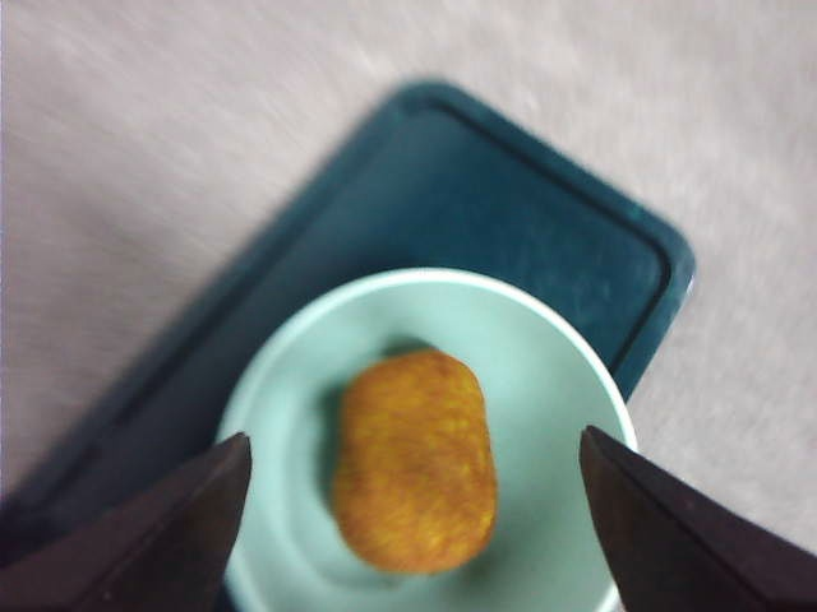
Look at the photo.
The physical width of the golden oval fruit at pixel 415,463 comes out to 5 centimeters.
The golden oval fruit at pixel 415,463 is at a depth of 18 centimeters.
